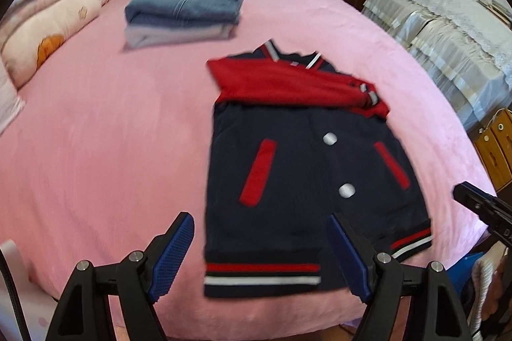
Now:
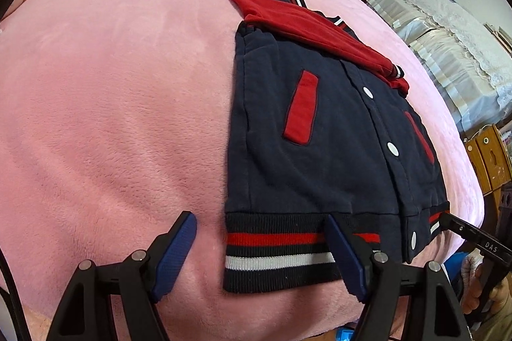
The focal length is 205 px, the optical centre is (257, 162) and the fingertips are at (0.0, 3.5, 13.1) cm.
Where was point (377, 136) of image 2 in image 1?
[330, 183]
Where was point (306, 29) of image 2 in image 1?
[272, 90]
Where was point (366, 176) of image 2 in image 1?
[311, 221]
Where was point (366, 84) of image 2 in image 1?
[333, 127]
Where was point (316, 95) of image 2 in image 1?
[273, 159]
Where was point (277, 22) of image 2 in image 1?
[245, 92]
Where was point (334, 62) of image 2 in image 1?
[300, 115]
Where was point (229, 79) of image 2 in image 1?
[206, 162]
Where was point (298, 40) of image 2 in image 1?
[264, 104]
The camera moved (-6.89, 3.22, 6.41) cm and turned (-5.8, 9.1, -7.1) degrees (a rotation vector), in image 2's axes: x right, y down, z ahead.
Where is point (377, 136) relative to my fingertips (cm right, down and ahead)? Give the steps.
In image 1: (330, 183)
Lens distortion: too large to triangulate
Estimated depth ≈ 17.4 cm
Right of the camera ≈ 11.7 cm
Down from the camera ≈ -2.6 cm
From the fingertips = (right, down, depth) - fingertips = (11.7, -2.6, 17.4) - (0.0, 3.5, 13.1) = (11.7, -6.1, 4.3) cm
Would the fingertips close on that exact spot? no
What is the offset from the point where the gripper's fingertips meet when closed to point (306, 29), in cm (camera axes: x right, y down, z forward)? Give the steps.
In image 1: (272, 90)
Lens distortion: too large to triangulate
Estimated depth ≈ 21.7 cm
Right of the camera ≈ 6.2 cm
Down from the camera ≈ -17.0 cm
From the fingertips = (right, down, depth) - fingertips = (6.2, -17.0, 21.7) - (0.0, 3.5, 13.1) = (6.2, -20.5, 8.6) cm
Would the fingertips close on that exact spot? no
